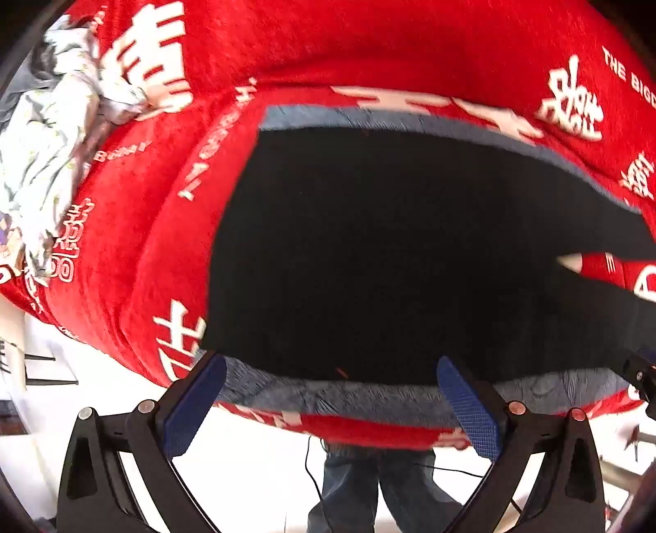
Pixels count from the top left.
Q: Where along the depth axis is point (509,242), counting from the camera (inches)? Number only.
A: 7.4
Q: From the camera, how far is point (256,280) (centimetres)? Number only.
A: 20.2
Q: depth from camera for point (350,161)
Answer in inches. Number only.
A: 8.8
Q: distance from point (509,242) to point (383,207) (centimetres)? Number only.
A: 12.4
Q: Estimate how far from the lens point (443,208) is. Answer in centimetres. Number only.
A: 20.2
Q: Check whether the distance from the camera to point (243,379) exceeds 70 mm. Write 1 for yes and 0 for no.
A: 1
